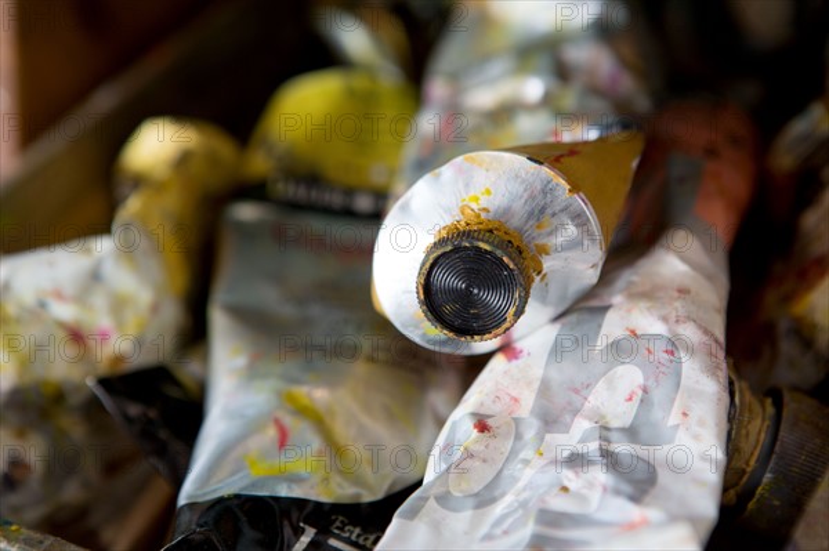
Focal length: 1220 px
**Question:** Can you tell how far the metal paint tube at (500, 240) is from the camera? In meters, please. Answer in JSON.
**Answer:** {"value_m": 0.176}

